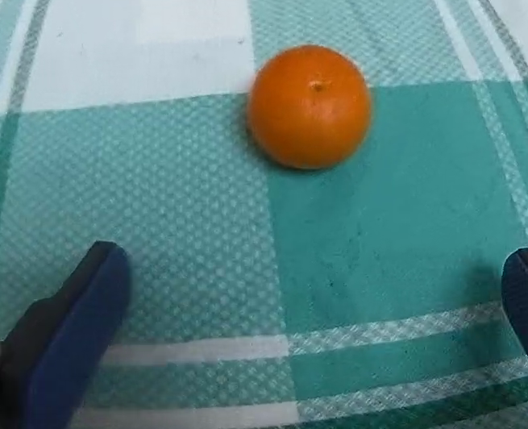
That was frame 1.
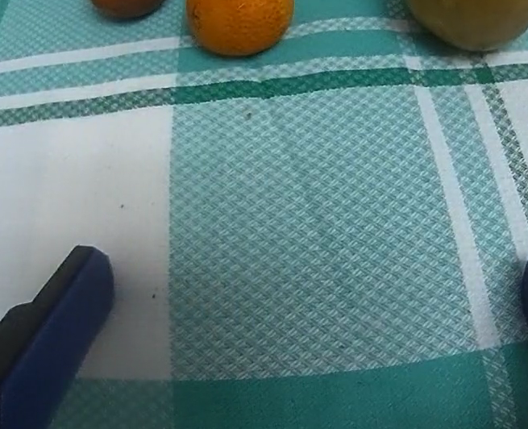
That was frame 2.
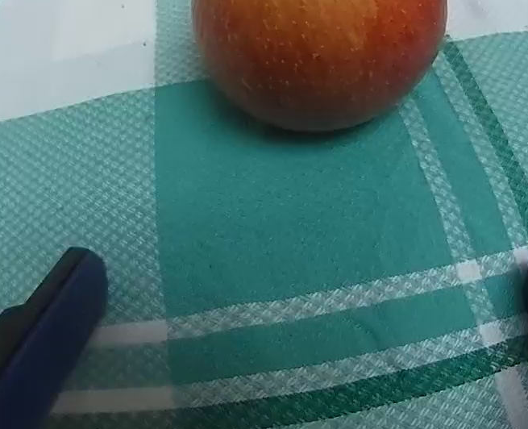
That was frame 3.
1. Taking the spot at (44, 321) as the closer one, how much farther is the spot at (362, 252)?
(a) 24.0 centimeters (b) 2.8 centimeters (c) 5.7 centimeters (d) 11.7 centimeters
(b)
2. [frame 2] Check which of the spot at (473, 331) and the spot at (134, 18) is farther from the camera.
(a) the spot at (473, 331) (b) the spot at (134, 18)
(b)
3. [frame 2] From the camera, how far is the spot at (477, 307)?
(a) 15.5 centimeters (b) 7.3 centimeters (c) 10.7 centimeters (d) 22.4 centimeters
(c)
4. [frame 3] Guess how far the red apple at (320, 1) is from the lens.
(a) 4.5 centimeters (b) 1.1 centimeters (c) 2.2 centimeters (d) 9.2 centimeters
(d)
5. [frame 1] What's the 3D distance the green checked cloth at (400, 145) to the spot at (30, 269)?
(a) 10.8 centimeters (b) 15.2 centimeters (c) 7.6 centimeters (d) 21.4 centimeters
(a)
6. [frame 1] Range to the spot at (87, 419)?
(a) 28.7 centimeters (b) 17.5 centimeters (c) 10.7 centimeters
(c)
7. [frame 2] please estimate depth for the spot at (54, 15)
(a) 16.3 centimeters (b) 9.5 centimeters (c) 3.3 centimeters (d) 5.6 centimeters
(a)
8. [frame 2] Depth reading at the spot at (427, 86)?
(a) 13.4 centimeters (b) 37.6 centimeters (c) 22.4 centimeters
(a)
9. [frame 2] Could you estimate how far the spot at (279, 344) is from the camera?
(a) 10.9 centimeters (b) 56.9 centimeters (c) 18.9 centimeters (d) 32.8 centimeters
(a)
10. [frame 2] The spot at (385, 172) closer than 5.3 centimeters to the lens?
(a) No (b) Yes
(a)
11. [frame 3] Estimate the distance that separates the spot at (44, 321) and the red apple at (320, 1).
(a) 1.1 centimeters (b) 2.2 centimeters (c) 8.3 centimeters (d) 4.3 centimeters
(c)
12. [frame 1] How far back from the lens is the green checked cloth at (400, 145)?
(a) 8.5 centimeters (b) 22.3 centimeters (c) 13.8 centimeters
(c)
